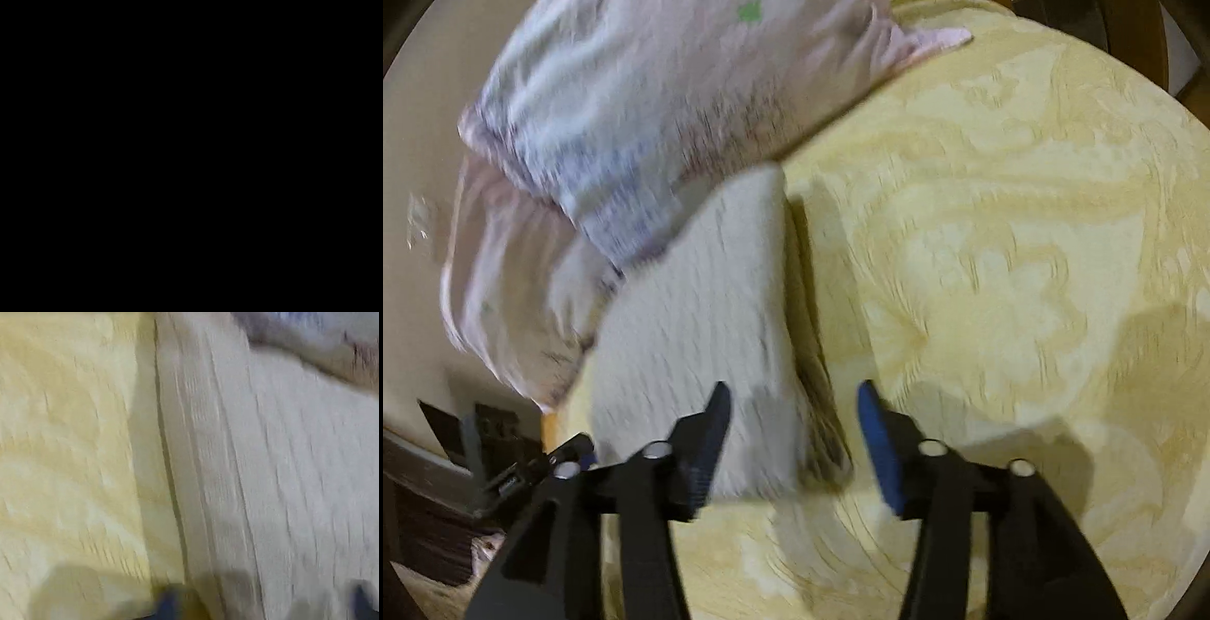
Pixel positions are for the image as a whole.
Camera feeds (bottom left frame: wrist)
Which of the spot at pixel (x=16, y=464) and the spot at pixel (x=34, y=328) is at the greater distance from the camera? Depth comparison of the spot at pixel (x=16, y=464) and the spot at pixel (x=34, y=328): the farther is the spot at pixel (x=34, y=328).
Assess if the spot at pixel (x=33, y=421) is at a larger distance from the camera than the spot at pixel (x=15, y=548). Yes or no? yes
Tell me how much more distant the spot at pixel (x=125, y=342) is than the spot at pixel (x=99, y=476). Measured from the camera, the spot at pixel (x=125, y=342) sits behind the spot at pixel (x=99, y=476) by 50 millimeters.
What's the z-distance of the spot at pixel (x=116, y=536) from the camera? The spot at pixel (x=116, y=536) has a depth from the camera of 132 millimeters.
